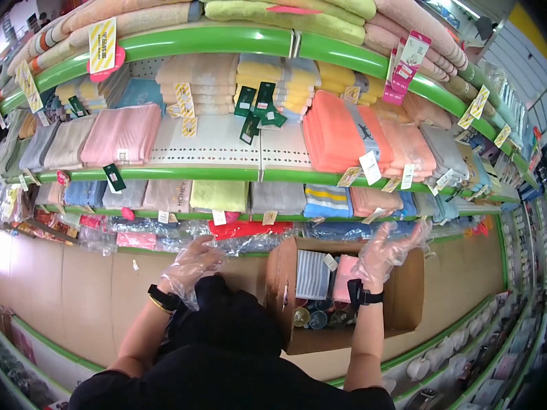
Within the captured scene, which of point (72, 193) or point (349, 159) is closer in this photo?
point (349, 159)

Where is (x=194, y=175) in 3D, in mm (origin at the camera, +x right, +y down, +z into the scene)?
(-182, -67, 460)

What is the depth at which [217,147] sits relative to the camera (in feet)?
1.562

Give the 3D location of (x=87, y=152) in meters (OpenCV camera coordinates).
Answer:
(-0.434, -0.123, 0.340)

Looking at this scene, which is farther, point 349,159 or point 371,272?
point 349,159

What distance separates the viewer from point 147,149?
0.409 m

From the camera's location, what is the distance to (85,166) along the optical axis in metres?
0.371

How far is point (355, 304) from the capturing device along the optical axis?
43.4 cm

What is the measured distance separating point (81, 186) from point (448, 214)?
172.1cm

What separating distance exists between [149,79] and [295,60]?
456 mm

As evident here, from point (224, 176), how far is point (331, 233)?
709 millimetres

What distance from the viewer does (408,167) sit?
0.458 metres

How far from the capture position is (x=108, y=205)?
0.602 meters

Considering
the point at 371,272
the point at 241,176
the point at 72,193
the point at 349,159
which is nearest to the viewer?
the point at 371,272

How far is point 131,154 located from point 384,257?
56.7 centimetres

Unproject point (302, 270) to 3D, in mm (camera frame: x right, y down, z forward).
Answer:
(123, 279, 861)

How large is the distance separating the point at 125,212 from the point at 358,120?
2.661 ft

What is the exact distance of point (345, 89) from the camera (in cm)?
42.8

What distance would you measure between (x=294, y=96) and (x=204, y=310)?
1.803 feet

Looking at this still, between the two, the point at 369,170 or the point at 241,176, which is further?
the point at 241,176

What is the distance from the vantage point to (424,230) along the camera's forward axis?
326mm

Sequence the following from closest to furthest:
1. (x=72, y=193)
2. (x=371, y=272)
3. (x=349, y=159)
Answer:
(x=371, y=272), (x=349, y=159), (x=72, y=193)

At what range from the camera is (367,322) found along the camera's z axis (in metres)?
0.371
